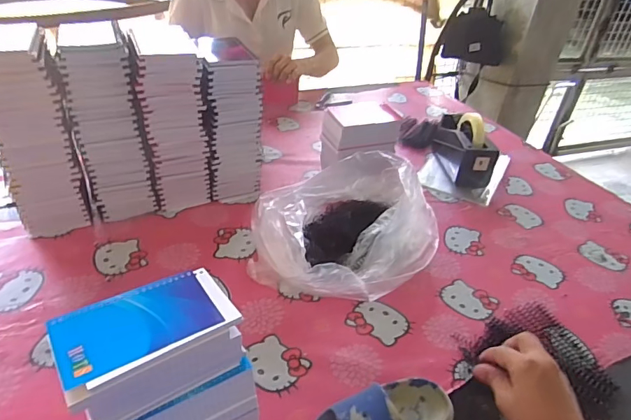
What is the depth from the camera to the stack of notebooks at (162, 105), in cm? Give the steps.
Edge pixels: (157, 20), (192, 207)
True span across the line of sight ≈ 32.7 cm
Apparent span = √((192 - 157)² + (207 - 20)²) = 190 px
Focal length ≈ 450 px
Depth = focal length · true span / apparent span = 450 · 32.7 / 190 = 77.4 cm
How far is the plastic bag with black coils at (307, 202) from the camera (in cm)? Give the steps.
Edge pixels: (251, 226), (438, 226)
True span across the line of sight ≈ 30.2 cm
Apparent span = 438 - 251 = 187 px
Depth = focal length · true span / apparent span = 450 · 30.2 / 187 = 72.7 cm
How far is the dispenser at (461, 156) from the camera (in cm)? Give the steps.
Edge pixels: (466, 112), (466, 190)
True span across the line of sight ≈ 17.4 cm
Apparent span = 190 - 112 = 78 px
Depth = focal length · true span / apparent span = 450 · 17.4 / 78 = 100.4 cm
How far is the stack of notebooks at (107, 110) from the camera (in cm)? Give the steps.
Edge pixels: (87, 25), (124, 220)
True span across the line of sight ≈ 32.7 cm
Apparent span = √((124 - 87)² + (220 - 25)²) = 198 px
Depth = focal length · true span / apparent span = 450 · 32.7 / 198 = 74.3 cm
